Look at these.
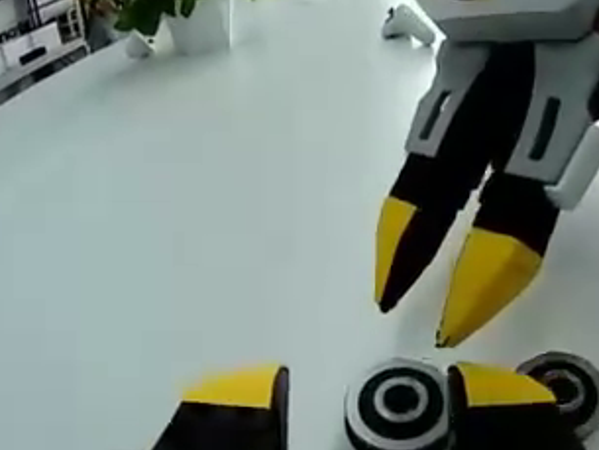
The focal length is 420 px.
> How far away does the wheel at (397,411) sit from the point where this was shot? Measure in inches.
5.4
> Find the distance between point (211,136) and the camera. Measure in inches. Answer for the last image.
15.9
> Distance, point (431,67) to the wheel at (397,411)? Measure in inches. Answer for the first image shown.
17.7
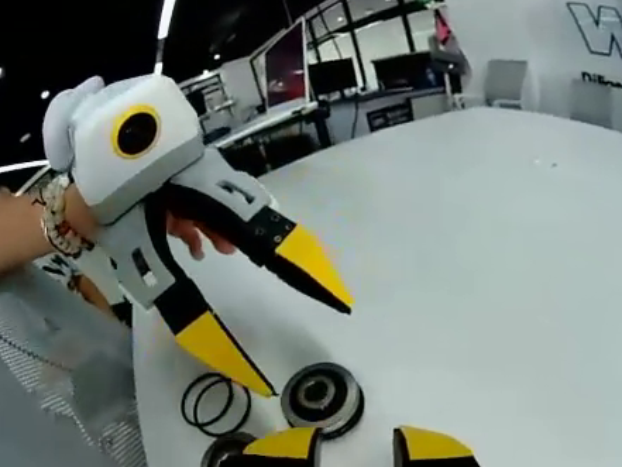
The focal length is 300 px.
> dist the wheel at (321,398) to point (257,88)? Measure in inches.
241.4
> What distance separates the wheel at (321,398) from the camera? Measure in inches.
5.2
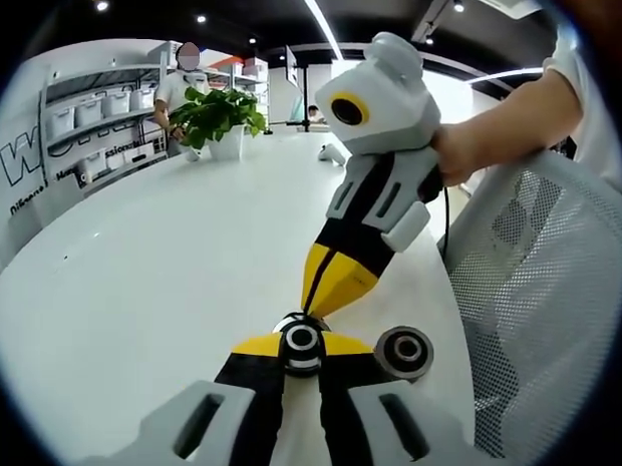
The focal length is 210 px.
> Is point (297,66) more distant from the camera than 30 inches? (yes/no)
yes
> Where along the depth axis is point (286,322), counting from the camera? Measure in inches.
5.3
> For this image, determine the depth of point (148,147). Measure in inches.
70.4
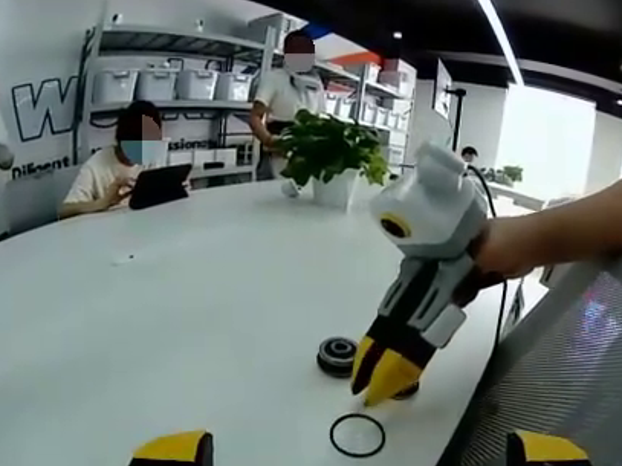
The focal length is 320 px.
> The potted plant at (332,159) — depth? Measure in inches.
37.0
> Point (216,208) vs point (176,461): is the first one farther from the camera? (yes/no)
yes
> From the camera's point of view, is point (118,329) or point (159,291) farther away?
point (159,291)
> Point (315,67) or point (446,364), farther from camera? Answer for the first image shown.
point (315,67)
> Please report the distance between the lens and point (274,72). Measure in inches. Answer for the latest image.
68.3
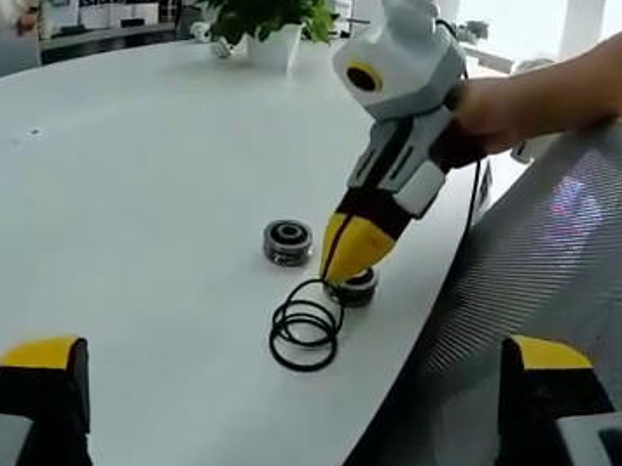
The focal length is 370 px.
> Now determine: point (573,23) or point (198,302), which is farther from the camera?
point (573,23)
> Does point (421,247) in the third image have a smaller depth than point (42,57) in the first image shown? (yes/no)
yes
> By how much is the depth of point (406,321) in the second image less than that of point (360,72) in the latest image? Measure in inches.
1.5
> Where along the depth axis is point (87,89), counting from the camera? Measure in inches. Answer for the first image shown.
27.8
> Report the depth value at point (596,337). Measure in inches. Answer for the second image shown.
4.5
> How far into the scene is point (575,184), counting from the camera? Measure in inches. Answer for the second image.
11.1
